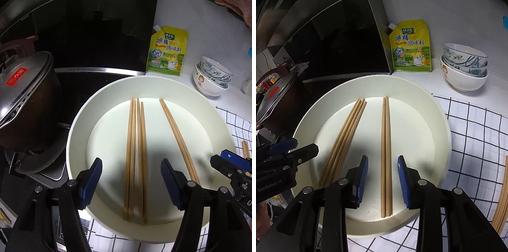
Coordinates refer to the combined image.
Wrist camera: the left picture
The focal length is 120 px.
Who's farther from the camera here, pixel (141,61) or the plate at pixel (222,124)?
pixel (141,61)
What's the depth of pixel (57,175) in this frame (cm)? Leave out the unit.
19.0
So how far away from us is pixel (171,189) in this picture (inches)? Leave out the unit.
3.0
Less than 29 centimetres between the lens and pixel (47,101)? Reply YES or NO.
YES
